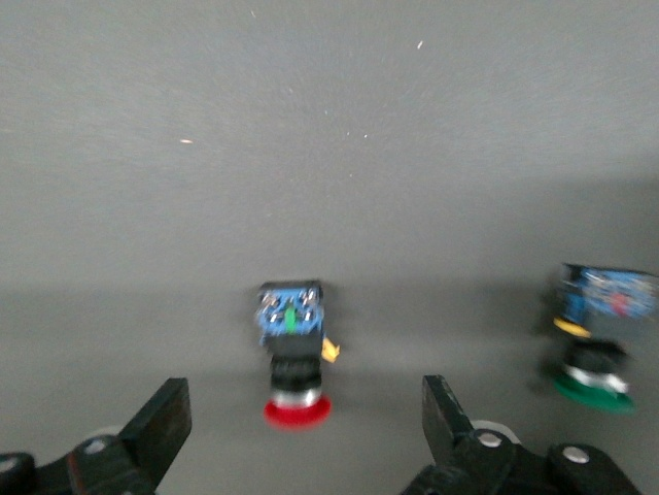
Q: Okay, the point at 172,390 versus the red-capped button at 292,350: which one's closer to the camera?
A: point at 172,390
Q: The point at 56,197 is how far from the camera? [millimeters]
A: 233
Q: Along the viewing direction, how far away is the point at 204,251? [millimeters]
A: 238
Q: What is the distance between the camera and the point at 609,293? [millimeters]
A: 212
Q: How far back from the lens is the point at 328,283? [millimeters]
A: 241
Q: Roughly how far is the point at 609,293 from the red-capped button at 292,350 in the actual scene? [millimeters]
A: 173
